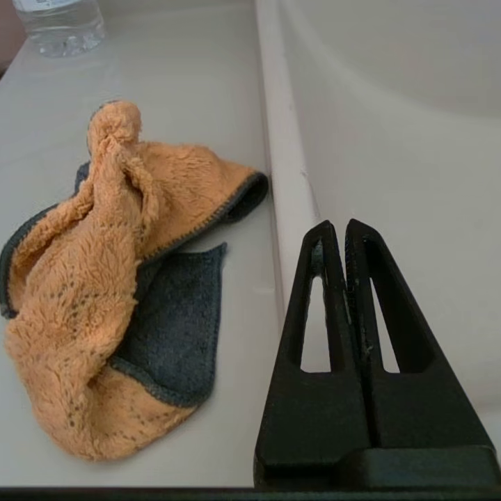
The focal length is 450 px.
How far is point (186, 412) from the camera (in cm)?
18.7
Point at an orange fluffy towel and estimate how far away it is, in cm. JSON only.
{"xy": [162, 190], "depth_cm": 22.9}
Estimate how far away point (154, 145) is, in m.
0.233
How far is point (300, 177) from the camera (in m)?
0.204
